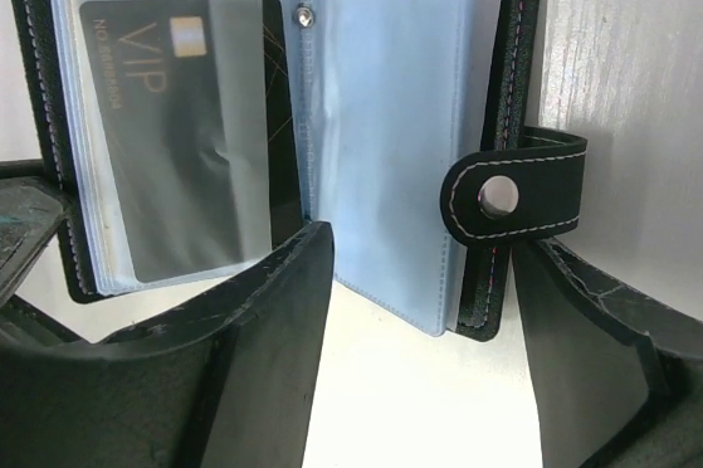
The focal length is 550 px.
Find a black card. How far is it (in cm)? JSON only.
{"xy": [150, 40], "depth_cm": 14.7}
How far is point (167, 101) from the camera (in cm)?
15.3
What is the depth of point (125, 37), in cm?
14.5
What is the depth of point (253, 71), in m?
0.16
